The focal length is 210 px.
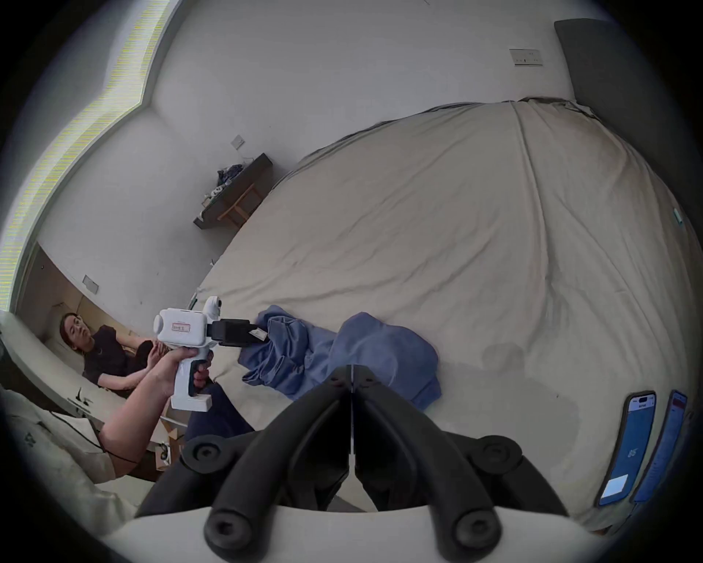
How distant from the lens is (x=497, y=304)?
0.237 metres

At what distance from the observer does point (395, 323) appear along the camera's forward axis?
0.303 meters

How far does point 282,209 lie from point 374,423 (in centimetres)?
97.9

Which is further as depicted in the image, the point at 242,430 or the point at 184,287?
the point at 184,287

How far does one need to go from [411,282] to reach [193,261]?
2.385 m

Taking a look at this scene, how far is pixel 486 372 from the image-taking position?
20.1 centimetres

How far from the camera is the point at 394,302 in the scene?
32.5cm

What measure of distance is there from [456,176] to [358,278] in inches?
13.89

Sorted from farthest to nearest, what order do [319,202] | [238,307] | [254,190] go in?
[254,190]
[319,202]
[238,307]

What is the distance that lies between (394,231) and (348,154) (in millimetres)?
758

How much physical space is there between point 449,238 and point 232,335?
1.417ft

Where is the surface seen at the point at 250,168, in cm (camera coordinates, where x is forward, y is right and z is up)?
(143.8, -84.3, 95.0)

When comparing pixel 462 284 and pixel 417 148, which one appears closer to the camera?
pixel 462 284

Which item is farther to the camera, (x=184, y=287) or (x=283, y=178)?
(x=184, y=287)

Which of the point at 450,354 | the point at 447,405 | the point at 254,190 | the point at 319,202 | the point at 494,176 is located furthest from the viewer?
the point at 254,190

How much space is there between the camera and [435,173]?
1.571 ft

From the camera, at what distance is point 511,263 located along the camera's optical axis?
25.4cm

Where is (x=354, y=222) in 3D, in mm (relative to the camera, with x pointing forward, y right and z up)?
(516, 8, 152)

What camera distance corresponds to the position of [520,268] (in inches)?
9.51

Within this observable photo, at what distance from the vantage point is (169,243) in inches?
63.82

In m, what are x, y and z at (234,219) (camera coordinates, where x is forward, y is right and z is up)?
(1.643, -1.053, 0.565)

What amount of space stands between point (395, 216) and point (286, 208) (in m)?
0.617

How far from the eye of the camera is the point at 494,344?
213 mm
